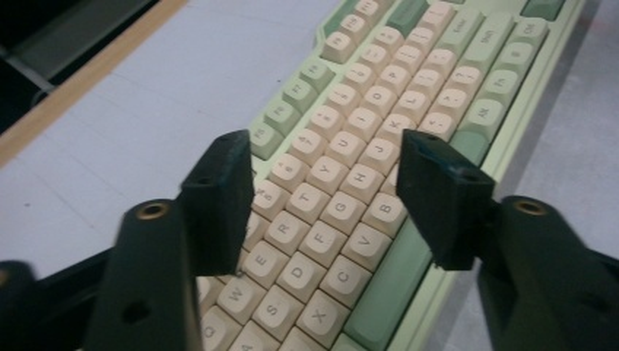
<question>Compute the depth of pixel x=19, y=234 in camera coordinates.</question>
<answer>9.7 inches</answer>
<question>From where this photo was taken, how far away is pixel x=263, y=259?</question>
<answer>6.0 inches</answer>
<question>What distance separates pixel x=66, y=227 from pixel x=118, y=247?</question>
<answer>9.0 inches</answer>
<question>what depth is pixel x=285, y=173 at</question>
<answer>6.7 inches</answer>
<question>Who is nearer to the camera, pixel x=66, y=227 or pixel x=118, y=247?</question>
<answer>pixel x=118, y=247</answer>
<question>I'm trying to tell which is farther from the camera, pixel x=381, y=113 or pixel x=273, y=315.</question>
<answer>pixel x=381, y=113</answer>
